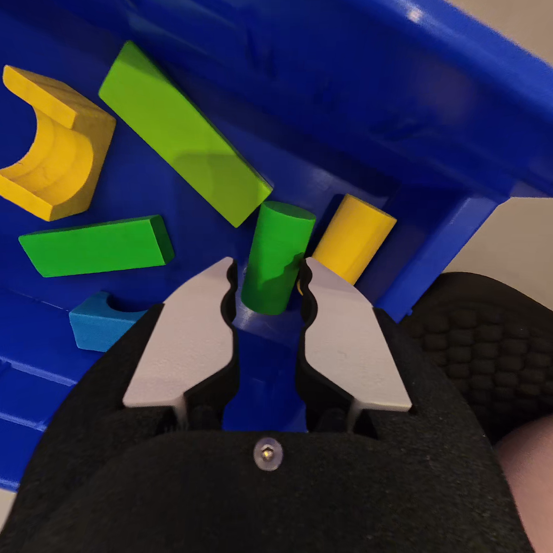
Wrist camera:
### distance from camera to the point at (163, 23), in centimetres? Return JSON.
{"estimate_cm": 8.2}

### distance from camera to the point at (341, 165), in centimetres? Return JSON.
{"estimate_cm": 14.1}

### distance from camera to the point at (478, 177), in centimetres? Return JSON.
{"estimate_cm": 8.7}

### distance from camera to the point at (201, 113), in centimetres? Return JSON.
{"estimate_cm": 12.6}

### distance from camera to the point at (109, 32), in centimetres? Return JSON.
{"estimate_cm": 11.9}

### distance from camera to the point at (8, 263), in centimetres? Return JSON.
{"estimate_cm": 17.8}

